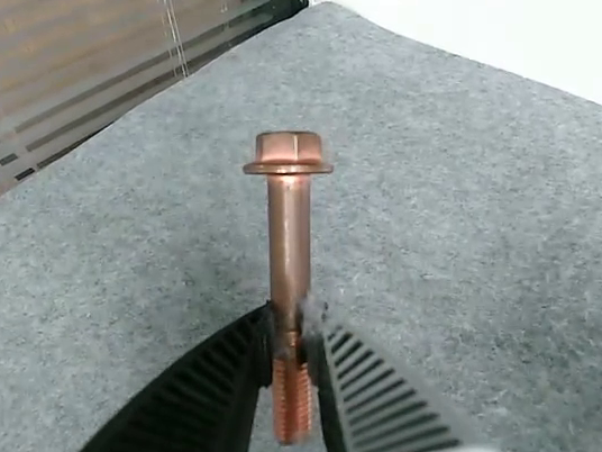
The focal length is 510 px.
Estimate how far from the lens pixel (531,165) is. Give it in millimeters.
I'd estimate 435 millimeters.
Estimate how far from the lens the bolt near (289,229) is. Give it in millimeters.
I'd estimate 120 millimeters.
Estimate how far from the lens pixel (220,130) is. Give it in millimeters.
I'd estimate 496 millimeters.
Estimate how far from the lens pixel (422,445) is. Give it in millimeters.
I'd estimate 79 millimeters.
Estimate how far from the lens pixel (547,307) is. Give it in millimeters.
I'd estimate 345 millimeters.
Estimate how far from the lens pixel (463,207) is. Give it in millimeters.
I'd estimate 410 millimeters.
